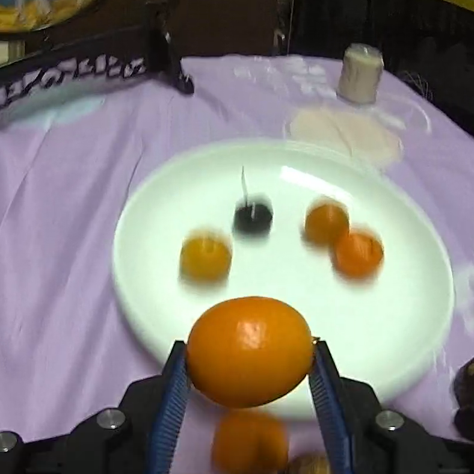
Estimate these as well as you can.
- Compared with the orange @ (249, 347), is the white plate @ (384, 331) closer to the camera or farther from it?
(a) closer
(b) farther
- (b) farther
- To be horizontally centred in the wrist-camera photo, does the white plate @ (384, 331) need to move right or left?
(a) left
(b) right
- (a) left
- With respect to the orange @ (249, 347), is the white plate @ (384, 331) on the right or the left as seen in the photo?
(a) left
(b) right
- (b) right
